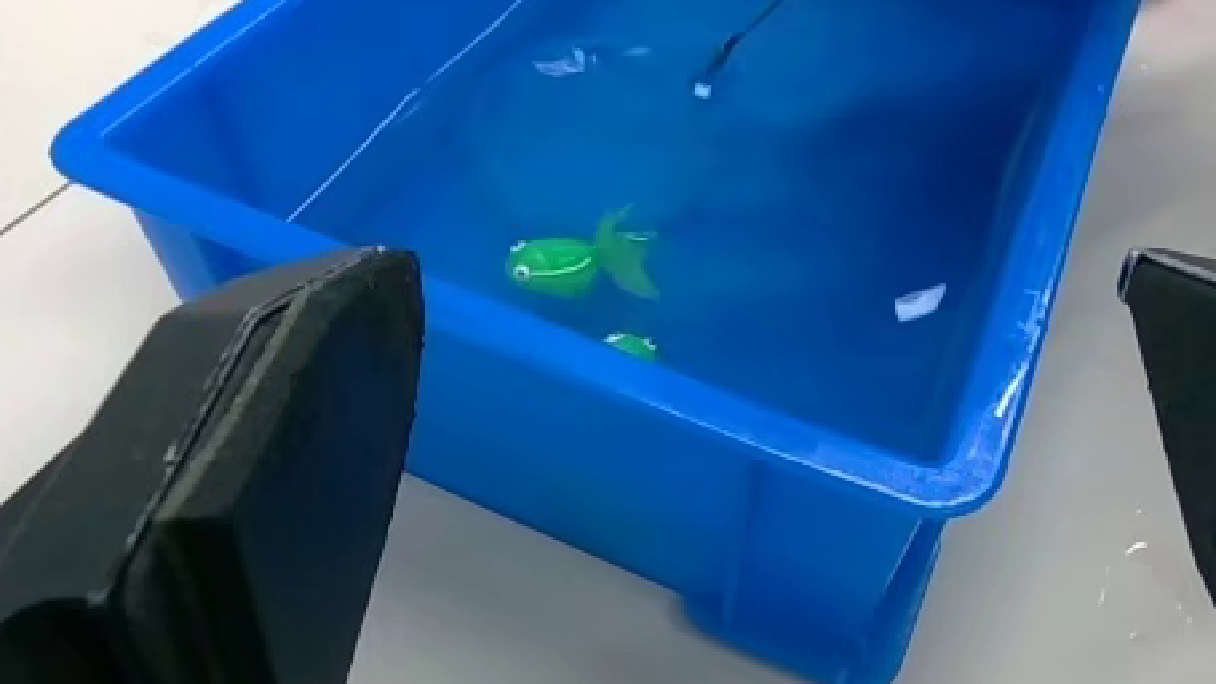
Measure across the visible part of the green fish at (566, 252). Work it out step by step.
True size ≈ 3.6 cm
Edges: (509, 252), (645, 252)
Size in pixels = 645 - 509 = 136 px
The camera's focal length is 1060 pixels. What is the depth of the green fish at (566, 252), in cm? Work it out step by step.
Distance from the camera = focal length × true size / size in pixels = 1060 × 3.6 / 136 = 28.1 cm
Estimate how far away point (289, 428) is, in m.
0.07
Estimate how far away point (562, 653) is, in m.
0.22
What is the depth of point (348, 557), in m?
0.08
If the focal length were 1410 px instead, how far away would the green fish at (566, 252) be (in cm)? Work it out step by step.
Distance from the camera = focal length × true size / size in pixels = 1410 × 3.6 / 136 = 37.3 cm
